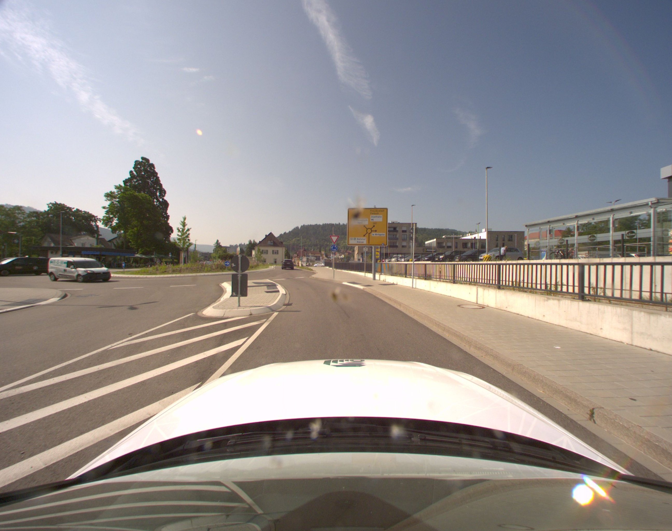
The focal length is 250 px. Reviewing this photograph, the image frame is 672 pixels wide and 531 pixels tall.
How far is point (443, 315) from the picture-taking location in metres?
6.40

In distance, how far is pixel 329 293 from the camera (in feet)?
39.4

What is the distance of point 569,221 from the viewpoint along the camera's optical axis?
15.6 meters

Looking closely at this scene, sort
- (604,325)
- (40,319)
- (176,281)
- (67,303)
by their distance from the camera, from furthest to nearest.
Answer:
(176,281) > (67,303) > (40,319) > (604,325)

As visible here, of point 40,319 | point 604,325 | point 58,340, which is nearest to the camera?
point 604,325

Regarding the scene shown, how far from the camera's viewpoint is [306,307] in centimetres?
845

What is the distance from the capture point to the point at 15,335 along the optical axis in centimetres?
568

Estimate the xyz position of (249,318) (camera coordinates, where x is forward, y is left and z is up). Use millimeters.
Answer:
(7012, 2535, -1488)

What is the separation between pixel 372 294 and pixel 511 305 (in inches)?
212

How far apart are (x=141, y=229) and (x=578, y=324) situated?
236ft

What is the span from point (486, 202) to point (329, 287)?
16.3 m

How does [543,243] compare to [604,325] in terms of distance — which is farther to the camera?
[543,243]

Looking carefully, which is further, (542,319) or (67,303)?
(67,303)

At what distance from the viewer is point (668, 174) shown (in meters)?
17.9

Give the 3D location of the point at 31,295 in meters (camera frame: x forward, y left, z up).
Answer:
(11.36, 13.97, -1.39)

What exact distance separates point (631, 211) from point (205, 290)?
22604mm

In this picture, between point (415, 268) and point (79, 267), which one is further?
point (79, 267)

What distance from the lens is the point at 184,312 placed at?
803 centimetres

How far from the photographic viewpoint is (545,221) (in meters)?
17.8

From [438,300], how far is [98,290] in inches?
701

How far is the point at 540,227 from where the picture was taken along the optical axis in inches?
693

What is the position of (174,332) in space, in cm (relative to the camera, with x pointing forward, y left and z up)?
(564, 372, -151)

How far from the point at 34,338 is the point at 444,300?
10867 millimetres
